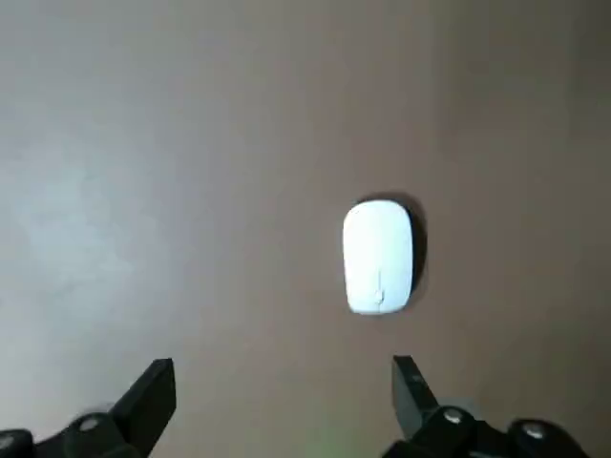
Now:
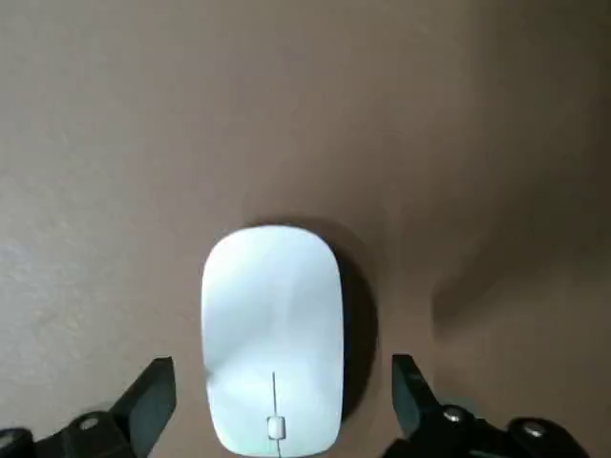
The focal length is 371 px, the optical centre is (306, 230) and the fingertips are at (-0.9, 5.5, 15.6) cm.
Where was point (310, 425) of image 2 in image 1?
[395, 294]
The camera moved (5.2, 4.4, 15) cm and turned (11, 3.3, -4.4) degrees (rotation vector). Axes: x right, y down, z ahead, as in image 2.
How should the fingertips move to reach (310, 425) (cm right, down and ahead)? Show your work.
Match in image 1: (395, 294)
Lens distortion: small
With the camera's turn undone = (395, 294) rotated by (-11, -3.3, 4.4) degrees = (369, 376)
Shift in x = 369 - 310 = 59 px
Pixels from centre = 369 - 306 = 63 px
Depth = (focal length * move right - pixels from centre * move ahead) / shift = (371 * 5.2 - 63 * 15) / 59 = (1929.2 - 945) / 59 = 984.2 / 59 = 16.7 cm
Right of the camera = (x - centre x) * depth / focal length = (310 - 306) * 16.7 / 371 = 0.2 cm
Down from the camera = (y - centre y) * depth / focal length = (425 - 230) * 16.7 / 371 = 8.8 cm
From the fingertips = (right, down, depth) - fingertips = (0.2, 8.8, 16.7) - (-0.9, 5.5, 15.6) = (1.1, 3.3, 1.1) cm
Would the fingertips close on that exact spot? no
